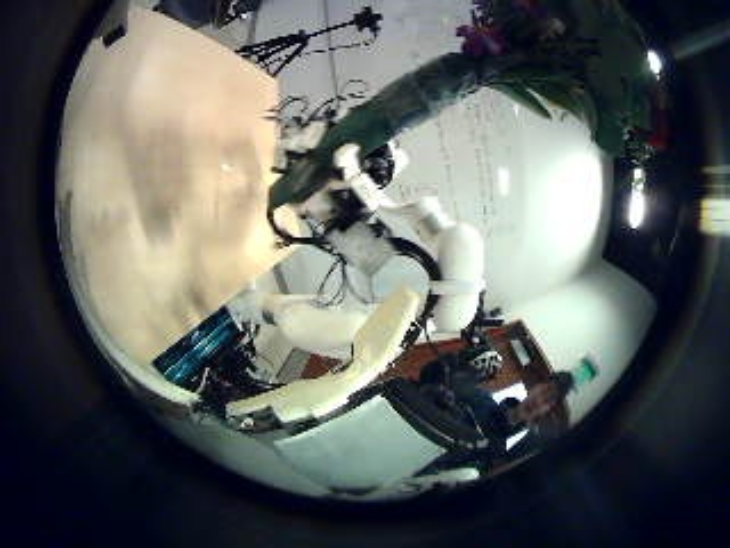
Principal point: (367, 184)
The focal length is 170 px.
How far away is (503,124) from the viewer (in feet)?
3.161

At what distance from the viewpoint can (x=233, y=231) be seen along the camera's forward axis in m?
0.402

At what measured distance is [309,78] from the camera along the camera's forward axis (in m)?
1.171

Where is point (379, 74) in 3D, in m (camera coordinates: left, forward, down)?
(-0.084, 1.073, -0.770)

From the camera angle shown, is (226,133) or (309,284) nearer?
(226,133)

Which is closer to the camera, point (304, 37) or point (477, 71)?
point (477, 71)

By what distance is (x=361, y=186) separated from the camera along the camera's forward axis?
0.511 feet

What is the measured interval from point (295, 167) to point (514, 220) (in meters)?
1.409

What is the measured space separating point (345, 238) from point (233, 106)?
586 mm

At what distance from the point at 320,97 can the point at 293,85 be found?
0.962ft

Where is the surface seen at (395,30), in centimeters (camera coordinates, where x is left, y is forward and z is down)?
(-21.4, 101.9, -117.2)

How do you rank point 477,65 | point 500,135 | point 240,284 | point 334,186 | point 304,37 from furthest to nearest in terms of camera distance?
point 500,135 → point 304,37 → point 240,284 → point 334,186 → point 477,65

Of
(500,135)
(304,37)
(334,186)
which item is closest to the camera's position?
(334,186)

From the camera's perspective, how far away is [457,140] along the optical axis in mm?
1042

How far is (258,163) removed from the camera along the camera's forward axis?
55.2 cm

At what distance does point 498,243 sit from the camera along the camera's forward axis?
101.3 cm

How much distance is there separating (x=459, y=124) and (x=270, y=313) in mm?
1331

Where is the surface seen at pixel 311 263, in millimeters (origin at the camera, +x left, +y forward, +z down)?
(450, 1272, 630)

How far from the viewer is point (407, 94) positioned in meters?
0.118

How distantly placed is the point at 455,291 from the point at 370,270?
0.176m

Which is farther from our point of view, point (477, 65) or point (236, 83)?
point (236, 83)

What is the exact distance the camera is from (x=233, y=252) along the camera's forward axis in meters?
0.384

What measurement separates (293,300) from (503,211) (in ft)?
4.270
